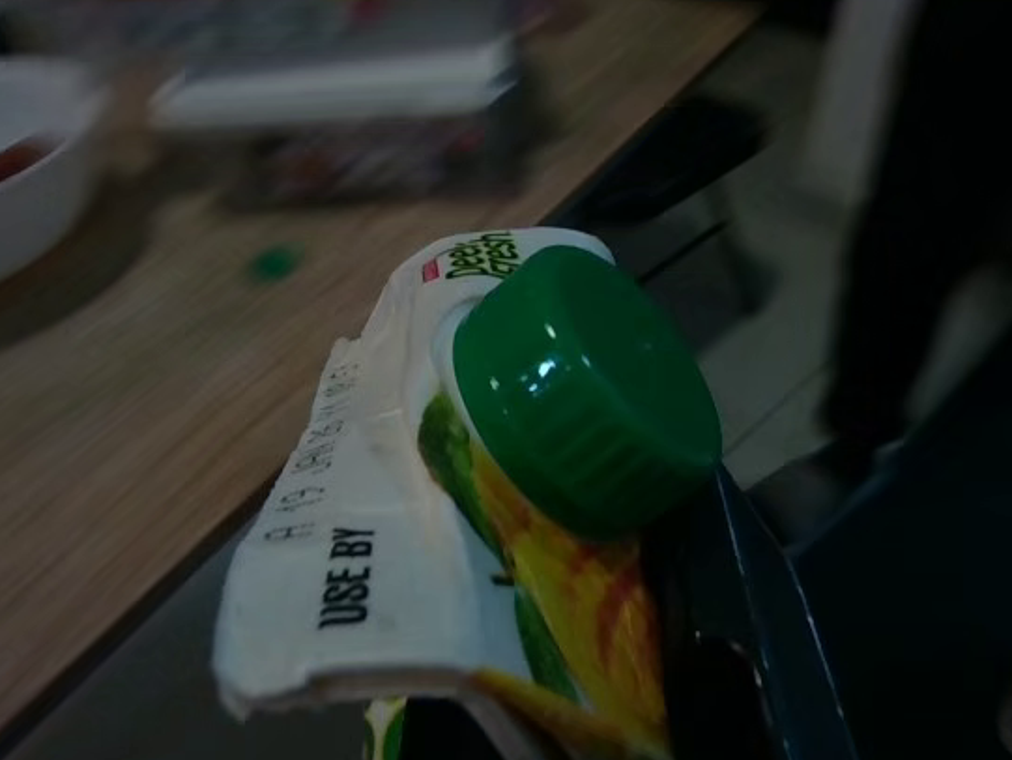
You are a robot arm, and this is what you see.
I need the width of the green cap at pixel 578,382. Give it in centimetres. Use a full sentence.
The true width of the green cap at pixel 578,382 is 2.4 centimetres.
Guess how far the juice pouch at pixel 442,547 is from the lens. Give it in centimetres. Use a full sentence.
The distance between the lens and the juice pouch at pixel 442,547 is 6.0 centimetres.
Estimate the distance from the camera to the green cap at pixel 578,382. Give it in centimetres. Use a full sentence.
Seen from the camera, the green cap at pixel 578,382 lies at a depth of 6.1 centimetres.
What is the Euclidean distance between the green cap at pixel 578,382 and the juice pouch at pixel 442,547? Give it in centimetres. Use a full sentence.
Between the green cap at pixel 578,382 and the juice pouch at pixel 442,547, the distance is 1.7 centimetres.
